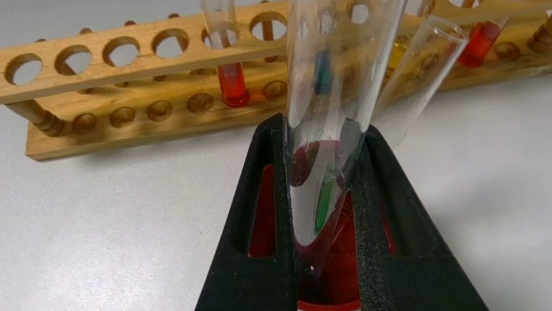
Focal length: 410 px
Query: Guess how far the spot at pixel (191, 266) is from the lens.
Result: Its depth is about 28.0 centimetres.
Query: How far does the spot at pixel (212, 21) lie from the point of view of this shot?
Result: Depth: 22.2 centimetres.
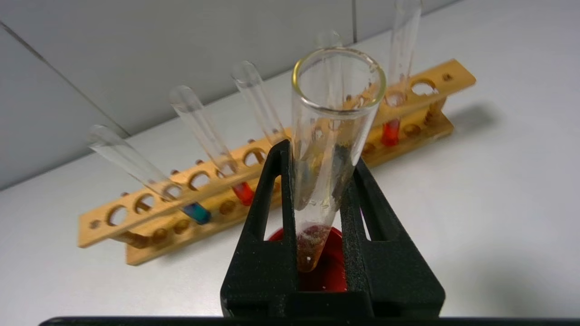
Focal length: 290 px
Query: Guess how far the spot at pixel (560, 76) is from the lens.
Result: Its depth is about 36.0 centimetres.
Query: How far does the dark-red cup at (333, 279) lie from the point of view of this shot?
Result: Depth: 27.6 centimetres.
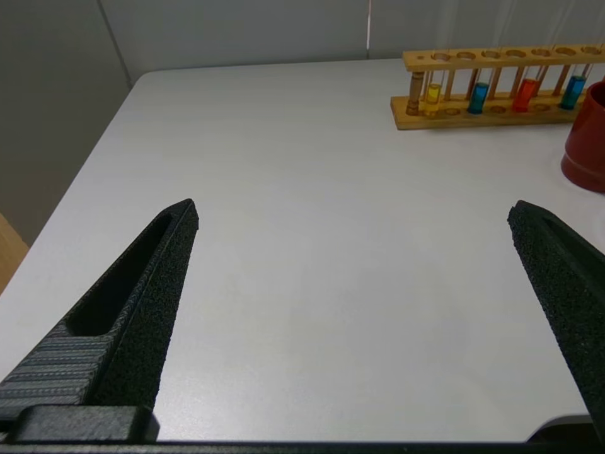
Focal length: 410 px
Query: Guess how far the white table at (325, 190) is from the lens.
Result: Its depth is about 44.0 centimetres.
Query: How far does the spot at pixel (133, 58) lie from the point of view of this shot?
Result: Depth: 68.8 centimetres.
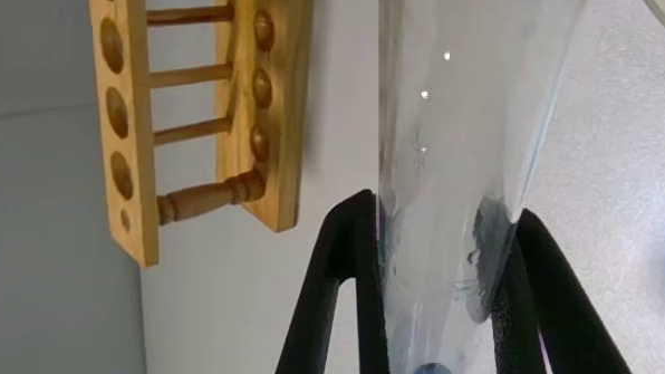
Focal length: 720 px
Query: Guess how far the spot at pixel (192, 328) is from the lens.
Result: Its depth is about 56.0 centimetres.
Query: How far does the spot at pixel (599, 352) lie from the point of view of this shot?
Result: Depth: 9.1 centimetres.
